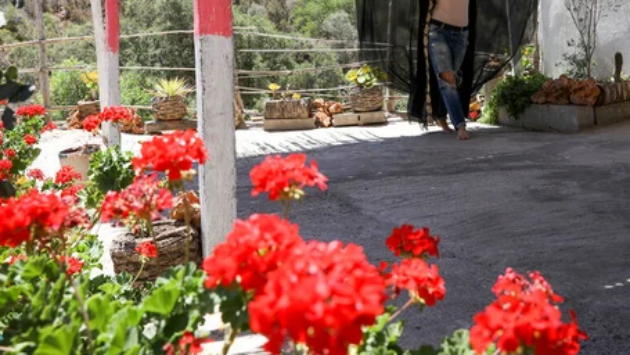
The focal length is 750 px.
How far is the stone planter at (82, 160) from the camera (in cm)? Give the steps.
Endpoints: (59, 151), (97, 151)
Actual size ~ 23.0 cm
Size in the image = 97 - 59 = 38 px
Depth = focal length * actual size / size in the image = 750 * 23.0 / 38 = 453.9 cm
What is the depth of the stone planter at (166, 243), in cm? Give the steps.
Endpoints: (111, 261), (200, 238)
Actual size ~ 33.1 cm
Size in the image = sqrt((200 - 111)**2 + (261 - 238)**2) = 92 px
Depth = focal length * actual size / size in the image = 750 * 33.1 / 92 = 269.8 cm
